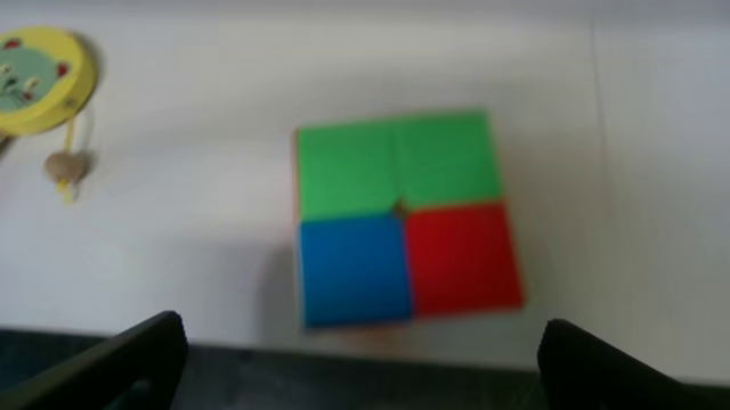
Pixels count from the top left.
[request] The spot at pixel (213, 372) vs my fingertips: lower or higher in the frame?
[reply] lower
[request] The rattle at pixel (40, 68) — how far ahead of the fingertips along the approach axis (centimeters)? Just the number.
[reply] 8.3
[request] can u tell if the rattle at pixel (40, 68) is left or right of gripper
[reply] left
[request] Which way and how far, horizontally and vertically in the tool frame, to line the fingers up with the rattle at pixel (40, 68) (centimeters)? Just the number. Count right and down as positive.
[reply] [-13.2, -5.3]
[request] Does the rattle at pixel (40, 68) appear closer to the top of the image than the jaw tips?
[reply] yes
